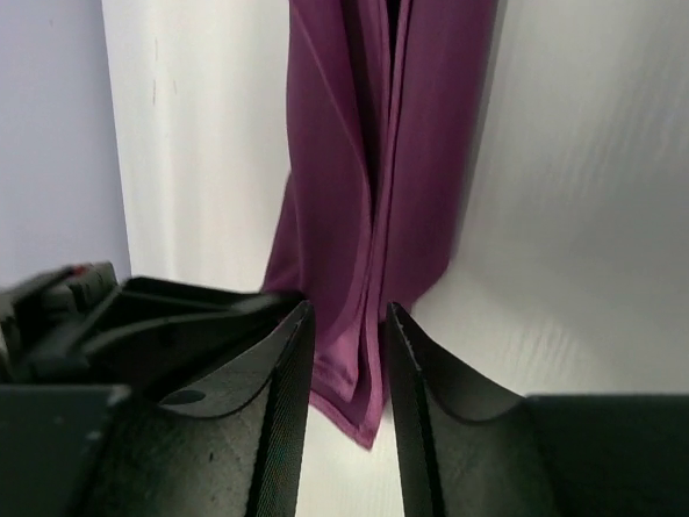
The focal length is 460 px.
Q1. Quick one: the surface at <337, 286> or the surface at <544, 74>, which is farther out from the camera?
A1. the surface at <337, 286>

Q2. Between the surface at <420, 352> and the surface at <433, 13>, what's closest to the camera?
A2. the surface at <420, 352>

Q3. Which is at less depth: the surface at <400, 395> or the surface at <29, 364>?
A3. the surface at <400, 395>

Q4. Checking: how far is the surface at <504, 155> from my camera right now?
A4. about 5.6 inches

